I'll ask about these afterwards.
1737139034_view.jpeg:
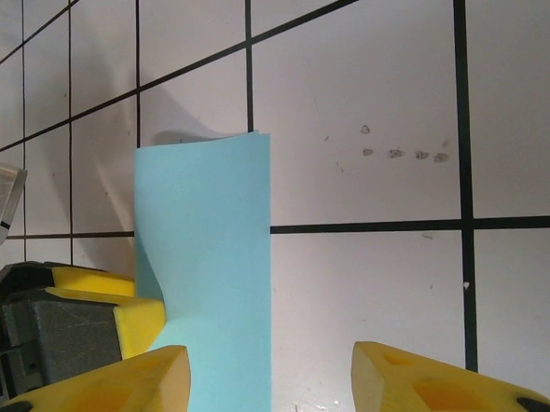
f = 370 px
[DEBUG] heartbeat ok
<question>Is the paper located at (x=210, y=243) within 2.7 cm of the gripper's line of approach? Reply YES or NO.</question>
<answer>NO</answer>
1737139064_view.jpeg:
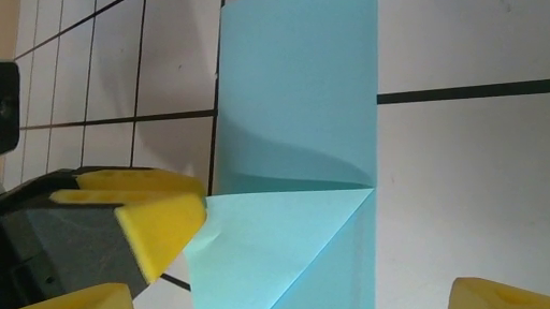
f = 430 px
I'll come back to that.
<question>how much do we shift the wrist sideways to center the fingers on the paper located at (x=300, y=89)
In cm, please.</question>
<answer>Roughly 0.7 cm to the right for the paper located at (x=300, y=89).</answer>
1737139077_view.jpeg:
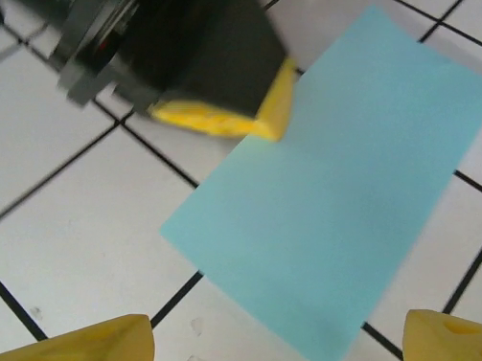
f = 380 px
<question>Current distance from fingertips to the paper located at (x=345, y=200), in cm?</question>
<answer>I estimate 11.8 cm.</answer>
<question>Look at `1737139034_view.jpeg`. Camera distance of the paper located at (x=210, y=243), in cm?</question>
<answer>Its depth is about 21.2 cm.</answer>
